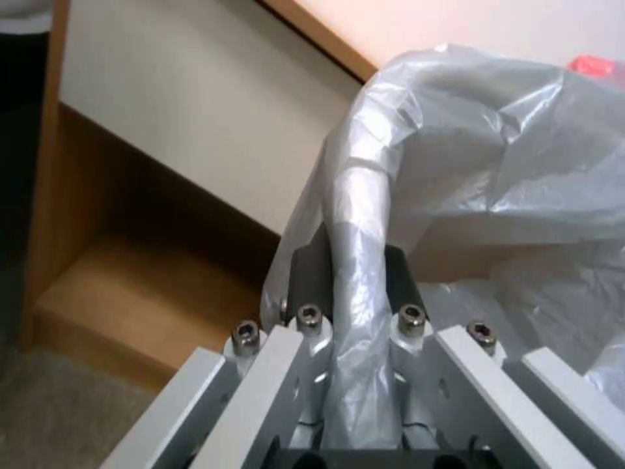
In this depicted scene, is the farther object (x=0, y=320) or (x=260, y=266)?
(x=260, y=266)

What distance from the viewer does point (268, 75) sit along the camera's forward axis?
0.283 metres

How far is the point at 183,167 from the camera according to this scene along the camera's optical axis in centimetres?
31.6

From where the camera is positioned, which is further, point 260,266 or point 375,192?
point 260,266

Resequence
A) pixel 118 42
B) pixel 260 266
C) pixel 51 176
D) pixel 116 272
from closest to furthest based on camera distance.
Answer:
pixel 118 42, pixel 51 176, pixel 116 272, pixel 260 266

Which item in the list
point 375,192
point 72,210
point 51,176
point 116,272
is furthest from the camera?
point 116,272

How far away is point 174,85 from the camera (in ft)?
0.940

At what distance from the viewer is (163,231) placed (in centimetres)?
57.4

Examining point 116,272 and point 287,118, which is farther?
point 116,272

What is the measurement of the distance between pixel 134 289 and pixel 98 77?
257 millimetres

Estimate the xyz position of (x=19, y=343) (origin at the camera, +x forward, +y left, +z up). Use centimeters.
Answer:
(40.0, 37.4, -10.4)

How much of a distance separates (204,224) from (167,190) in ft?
0.281

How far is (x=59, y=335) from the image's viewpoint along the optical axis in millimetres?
404

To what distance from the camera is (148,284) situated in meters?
0.483

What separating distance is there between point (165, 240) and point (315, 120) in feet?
1.257

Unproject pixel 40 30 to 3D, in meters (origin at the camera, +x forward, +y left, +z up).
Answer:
(0.321, 0.279, 0.156)

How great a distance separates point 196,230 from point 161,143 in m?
0.328

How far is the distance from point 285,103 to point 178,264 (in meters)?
0.348

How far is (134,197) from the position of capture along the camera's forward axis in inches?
22.78

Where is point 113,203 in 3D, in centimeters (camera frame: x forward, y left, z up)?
(50.2, 31.8, 3.7)

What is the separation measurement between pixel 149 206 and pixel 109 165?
161 millimetres

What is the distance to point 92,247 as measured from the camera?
0.475 metres

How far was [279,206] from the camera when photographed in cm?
33.1
